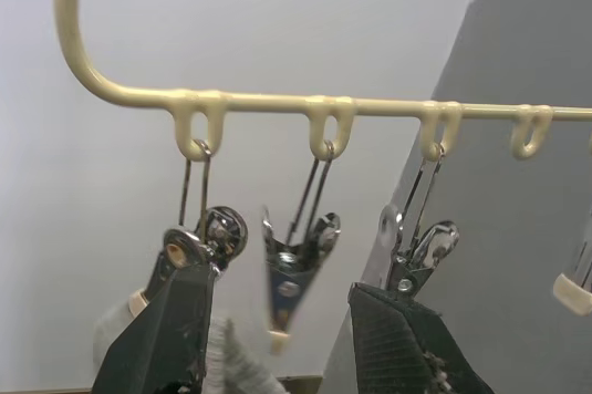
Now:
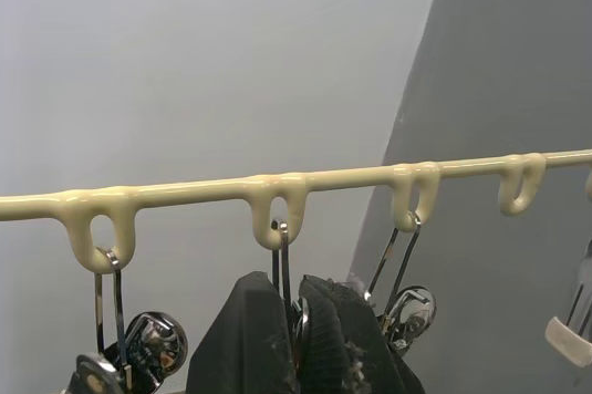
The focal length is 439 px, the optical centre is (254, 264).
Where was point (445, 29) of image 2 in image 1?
[475, 47]
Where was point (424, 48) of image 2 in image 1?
[453, 64]
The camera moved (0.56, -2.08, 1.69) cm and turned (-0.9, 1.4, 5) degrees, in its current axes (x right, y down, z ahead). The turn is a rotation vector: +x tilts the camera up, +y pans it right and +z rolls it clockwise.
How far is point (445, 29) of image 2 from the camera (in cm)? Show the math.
Same point in image 1: (475, 47)
Lens distortion: small
With the camera's turn undone = (475, 47) rotated by (0.9, -1.4, -5) degrees = (444, 23)
Shift in y = 23 − 29 = -6 px, too small to triangulate
Estimated depth ≈ 80.5 cm
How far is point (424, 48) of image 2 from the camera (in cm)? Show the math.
Same point in image 1: (453, 64)
Lens distortion: small
With the camera's turn undone = (453, 64) rotated by (0.9, -1.4, -5) degrees = (423, 42)
Shift in y = 42 − 48 = -6 px, too small to triangulate
Estimated depth ≈ 84.7 cm
